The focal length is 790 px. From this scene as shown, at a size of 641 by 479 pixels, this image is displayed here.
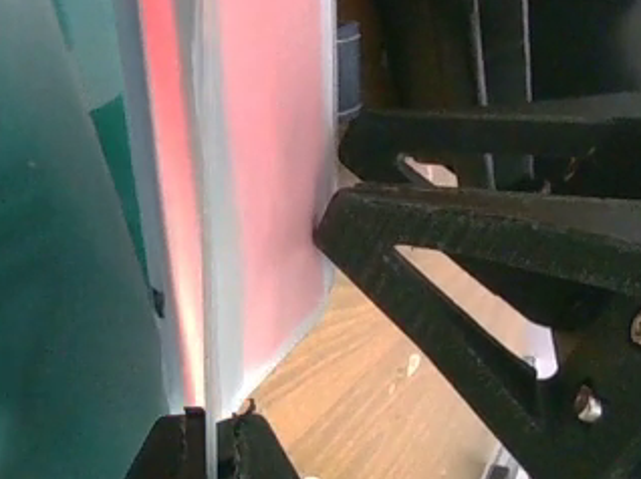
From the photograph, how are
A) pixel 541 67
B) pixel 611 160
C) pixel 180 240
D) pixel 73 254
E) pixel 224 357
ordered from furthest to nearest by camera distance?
pixel 541 67, pixel 611 160, pixel 224 357, pixel 180 240, pixel 73 254

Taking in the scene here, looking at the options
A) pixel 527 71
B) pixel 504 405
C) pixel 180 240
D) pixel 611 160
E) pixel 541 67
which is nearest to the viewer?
pixel 180 240

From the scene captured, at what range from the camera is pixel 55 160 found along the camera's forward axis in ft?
0.295

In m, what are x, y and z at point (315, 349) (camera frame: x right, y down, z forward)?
(-0.002, 0.030, 0.220)

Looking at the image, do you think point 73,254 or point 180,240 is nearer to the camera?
point 73,254

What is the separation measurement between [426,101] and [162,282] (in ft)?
0.480

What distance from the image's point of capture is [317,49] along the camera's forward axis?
0.519ft

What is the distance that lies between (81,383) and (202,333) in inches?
1.54

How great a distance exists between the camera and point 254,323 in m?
0.152

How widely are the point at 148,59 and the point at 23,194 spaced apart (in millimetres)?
32

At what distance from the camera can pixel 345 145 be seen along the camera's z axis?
0.676 feet

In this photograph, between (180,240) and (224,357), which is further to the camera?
(224,357)

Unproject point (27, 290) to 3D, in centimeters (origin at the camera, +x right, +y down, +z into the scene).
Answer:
(-3.3, 0.6, 8.7)

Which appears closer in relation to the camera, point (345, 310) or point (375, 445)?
point (345, 310)

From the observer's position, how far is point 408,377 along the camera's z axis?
1.065 ft

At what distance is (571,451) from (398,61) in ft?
0.427

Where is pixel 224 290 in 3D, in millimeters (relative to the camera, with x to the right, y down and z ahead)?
(-17, 9, 138)

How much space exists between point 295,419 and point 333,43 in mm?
100

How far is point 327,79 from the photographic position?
6.48 inches

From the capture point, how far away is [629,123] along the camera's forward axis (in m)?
0.198

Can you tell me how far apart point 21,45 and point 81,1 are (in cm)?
1.3

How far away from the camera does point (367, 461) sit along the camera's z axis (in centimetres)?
28.1

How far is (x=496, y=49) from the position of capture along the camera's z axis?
0.723ft
